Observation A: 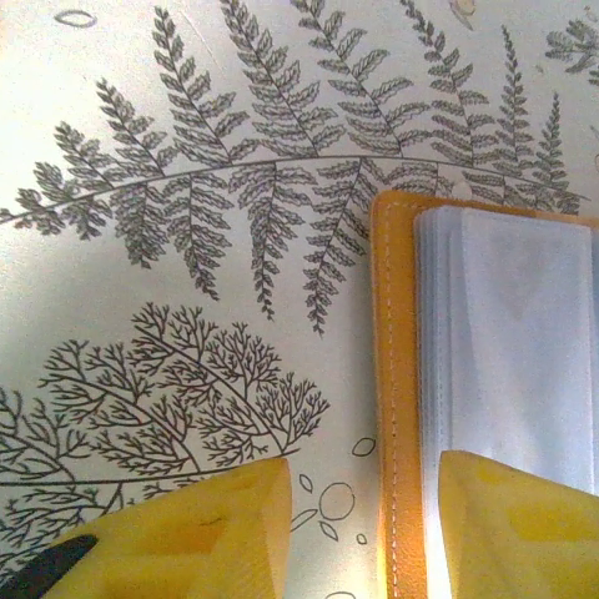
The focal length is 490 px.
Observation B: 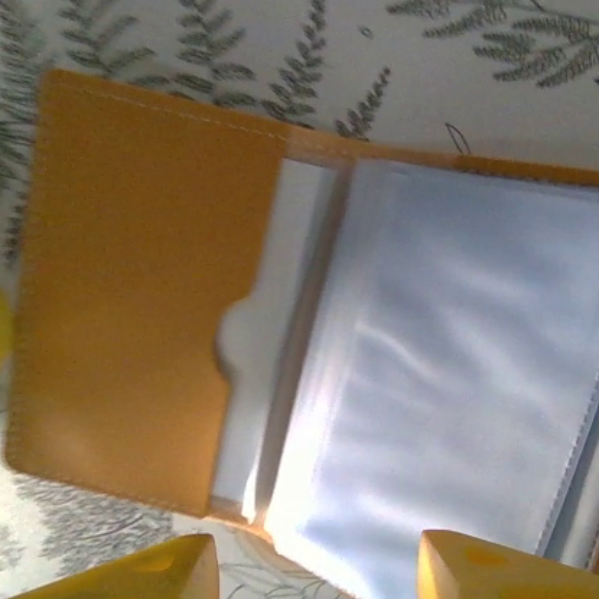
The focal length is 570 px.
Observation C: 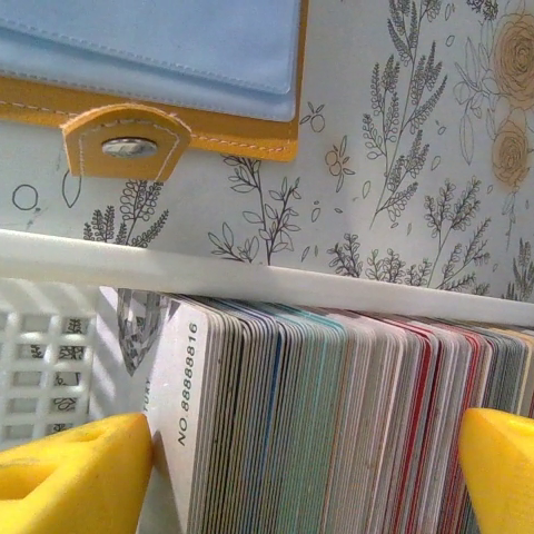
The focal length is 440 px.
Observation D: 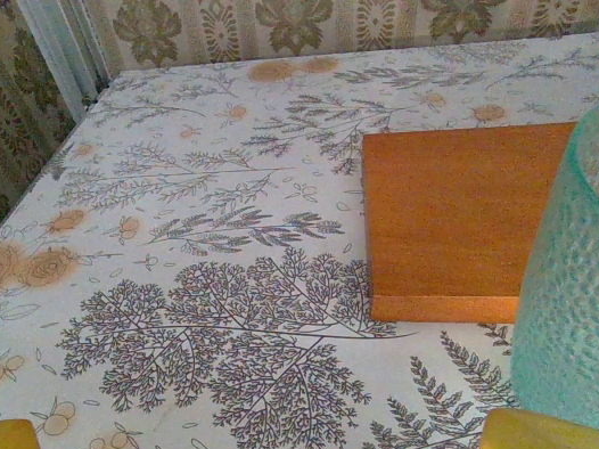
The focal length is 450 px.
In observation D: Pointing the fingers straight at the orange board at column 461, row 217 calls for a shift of 9.4 cm to the right and 0.7 cm up.
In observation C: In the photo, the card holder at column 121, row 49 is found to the left of the gripper.
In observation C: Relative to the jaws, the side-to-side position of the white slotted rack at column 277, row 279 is 0.7 cm to the left.
